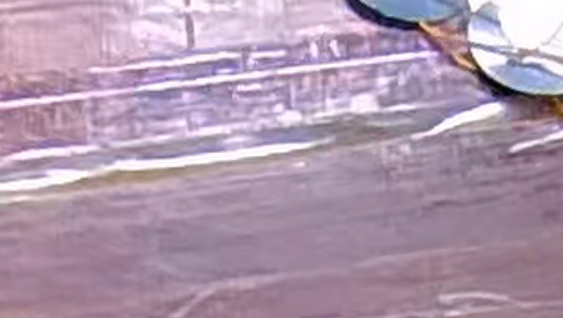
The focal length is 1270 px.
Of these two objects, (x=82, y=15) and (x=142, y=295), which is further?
(x=82, y=15)

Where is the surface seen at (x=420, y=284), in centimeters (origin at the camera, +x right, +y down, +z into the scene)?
(4.0, 3.6, 36.7)

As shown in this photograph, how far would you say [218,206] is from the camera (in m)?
0.39

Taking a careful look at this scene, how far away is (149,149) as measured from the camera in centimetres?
40.0

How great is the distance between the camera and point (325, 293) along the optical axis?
0.37m

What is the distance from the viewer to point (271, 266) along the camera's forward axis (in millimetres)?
373

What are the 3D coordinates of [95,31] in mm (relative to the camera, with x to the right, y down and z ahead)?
(-61, -42, 427)

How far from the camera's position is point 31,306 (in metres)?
0.37

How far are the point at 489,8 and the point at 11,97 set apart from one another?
0.16 meters

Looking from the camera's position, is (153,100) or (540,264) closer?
(540,264)

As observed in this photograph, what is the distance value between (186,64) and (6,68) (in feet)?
0.19

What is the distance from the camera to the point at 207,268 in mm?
374

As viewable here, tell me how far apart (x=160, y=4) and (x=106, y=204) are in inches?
3.10

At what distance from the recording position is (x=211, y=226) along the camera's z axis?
1.253ft

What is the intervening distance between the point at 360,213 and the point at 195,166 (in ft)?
0.18

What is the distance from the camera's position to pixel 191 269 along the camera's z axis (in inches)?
14.73

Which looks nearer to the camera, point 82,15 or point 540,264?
point 540,264

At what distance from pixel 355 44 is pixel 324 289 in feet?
0.30

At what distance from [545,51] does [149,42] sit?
130 mm

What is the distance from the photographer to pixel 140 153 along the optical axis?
399 millimetres

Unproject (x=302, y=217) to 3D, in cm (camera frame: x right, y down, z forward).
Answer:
(0.6, 1.7, 38.1)
